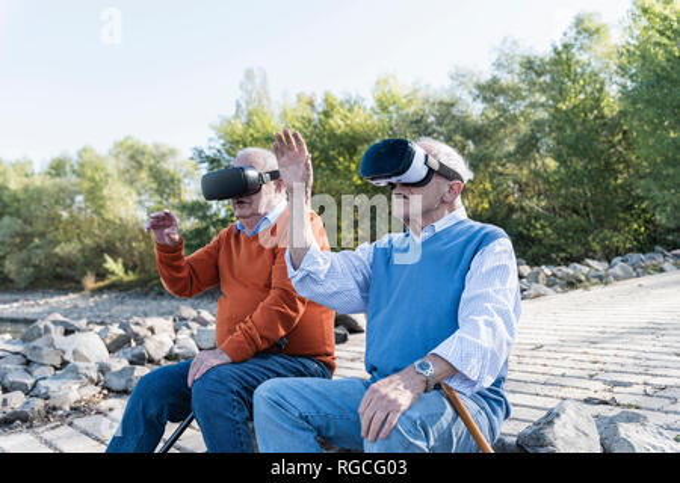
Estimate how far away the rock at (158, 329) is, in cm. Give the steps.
Opposite edges: (147, 327), (174, 327)
Physical size ≈ 31.9 cm
Size in the image = 174 − 147 = 27 px
Focal length ≈ 590 px
Depth = focal length × physical size ÷ size in the image = 590 × 31.9 ÷ 27 = 697.1 cm
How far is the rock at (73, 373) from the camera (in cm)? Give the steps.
Opposite edges: (53, 375), (98, 381)
Physical size ≈ 32.0 cm
Size in the image = √((98 − 53)² + (381 − 375)²) = 45 px
Depth = focal length × physical size ÷ size in the image = 590 × 32.0 ÷ 45 = 419.6 cm
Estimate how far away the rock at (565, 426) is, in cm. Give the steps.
Opposite edges: (517, 437), (600, 437)
Physical size ≈ 27.8 cm
Size in the image = 600 − 517 = 83 px
Depth = focal length × physical size ÷ size in the image = 590 × 27.8 ÷ 83 = 197.6 cm
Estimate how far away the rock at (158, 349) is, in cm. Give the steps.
Opposite edges: (145, 353), (173, 339)
Physical size ≈ 25.5 cm
Size in the image = √((173 − 145)² + (353 − 339)²) = 31 px
Depth = focal length × physical size ÷ size in the image = 590 × 25.5 ÷ 31 = 485.3 cm
